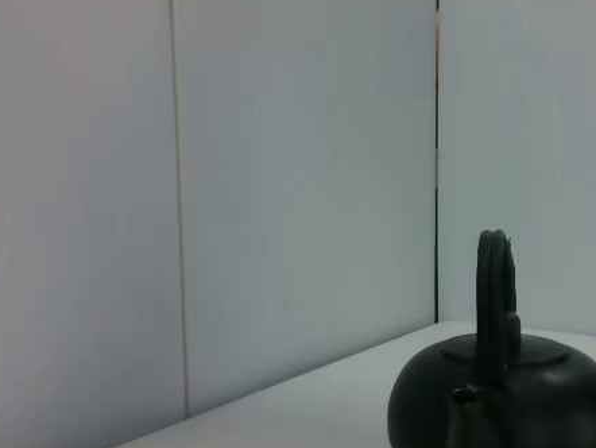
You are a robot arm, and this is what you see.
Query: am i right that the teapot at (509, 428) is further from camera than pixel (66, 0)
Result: Nope
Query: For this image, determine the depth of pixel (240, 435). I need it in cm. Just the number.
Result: 60.3
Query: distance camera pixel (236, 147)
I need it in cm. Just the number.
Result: 67.3
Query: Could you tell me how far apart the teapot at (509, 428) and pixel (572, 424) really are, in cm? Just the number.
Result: 3.3
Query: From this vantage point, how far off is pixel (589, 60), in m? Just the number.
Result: 0.826
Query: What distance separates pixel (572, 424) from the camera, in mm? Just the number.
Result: 413
